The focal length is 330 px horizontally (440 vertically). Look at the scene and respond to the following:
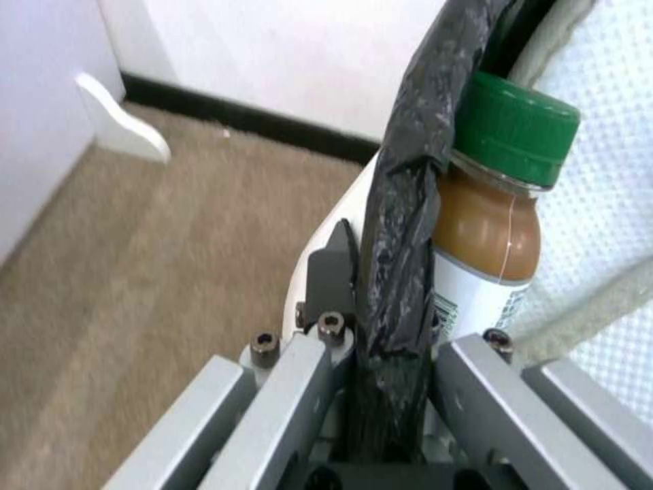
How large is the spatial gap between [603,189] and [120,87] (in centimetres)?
75.4

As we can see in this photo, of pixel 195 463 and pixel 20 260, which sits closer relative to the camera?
pixel 195 463

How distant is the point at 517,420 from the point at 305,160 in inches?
24.20

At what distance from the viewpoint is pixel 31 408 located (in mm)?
399

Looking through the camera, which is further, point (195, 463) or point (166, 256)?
point (166, 256)

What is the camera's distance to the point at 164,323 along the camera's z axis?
467 mm

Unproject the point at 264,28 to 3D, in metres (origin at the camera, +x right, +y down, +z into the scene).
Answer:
(-0.106, -0.269, 0.545)

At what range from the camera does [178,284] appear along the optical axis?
19.57 inches

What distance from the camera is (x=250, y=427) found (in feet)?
0.220

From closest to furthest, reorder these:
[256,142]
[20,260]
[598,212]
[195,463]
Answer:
[195,463]
[598,212]
[20,260]
[256,142]

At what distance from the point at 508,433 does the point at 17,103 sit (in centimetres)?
62.6

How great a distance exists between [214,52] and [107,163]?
0.792 ft

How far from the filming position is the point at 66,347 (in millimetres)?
436

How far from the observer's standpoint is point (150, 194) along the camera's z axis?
56.6cm

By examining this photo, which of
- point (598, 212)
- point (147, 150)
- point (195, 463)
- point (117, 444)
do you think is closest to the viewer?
point (195, 463)

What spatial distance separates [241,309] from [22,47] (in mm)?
403

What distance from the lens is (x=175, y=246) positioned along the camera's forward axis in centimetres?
52.7

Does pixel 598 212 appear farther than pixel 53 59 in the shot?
No

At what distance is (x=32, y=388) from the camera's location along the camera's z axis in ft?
1.340

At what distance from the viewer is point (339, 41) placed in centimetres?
53.8

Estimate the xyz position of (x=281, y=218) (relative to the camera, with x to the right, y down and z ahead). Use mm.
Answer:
(-82, -35, 582)

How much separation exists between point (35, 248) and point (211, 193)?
263 mm

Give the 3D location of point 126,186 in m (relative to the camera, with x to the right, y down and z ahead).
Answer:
(-0.349, -0.077, 0.568)
